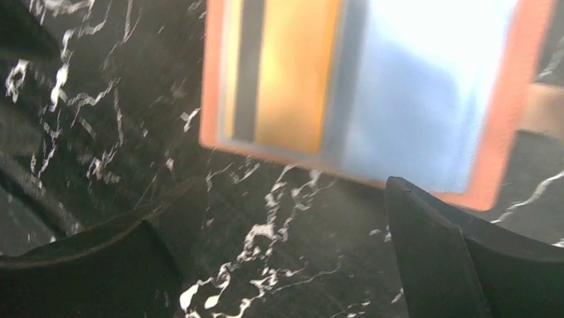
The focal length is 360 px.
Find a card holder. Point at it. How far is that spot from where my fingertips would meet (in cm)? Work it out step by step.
Where the fingertips would meet: at (295, 184), depth ≈ 14.9 cm
Card holder: at (495, 85), depth ≈ 16.4 cm
Forward = object depth - fingertip depth = 16.4 - 14.9 = 1.5 cm
Right of the fingertips ≈ 9.2 cm
Down from the fingertips ≈ -4.3 cm
Total distance = √(forward² + right² + down²) = √(1.5² + 9.2² + (-4.3)²) = 10.3 cm
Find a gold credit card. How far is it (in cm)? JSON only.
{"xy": [284, 60], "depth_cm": 18.0}
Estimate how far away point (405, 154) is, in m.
0.183
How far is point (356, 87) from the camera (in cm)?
18.3
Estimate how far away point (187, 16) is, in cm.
20.3
